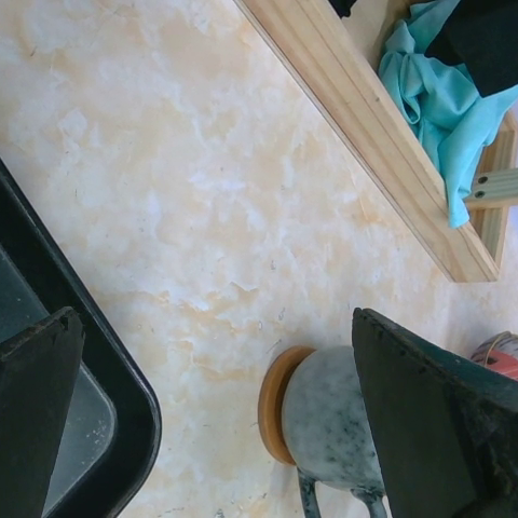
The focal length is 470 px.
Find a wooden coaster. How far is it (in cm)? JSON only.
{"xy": [283, 367], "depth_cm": 34.6}
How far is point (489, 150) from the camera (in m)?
0.61
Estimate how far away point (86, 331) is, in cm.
23.4
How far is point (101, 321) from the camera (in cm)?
23.2
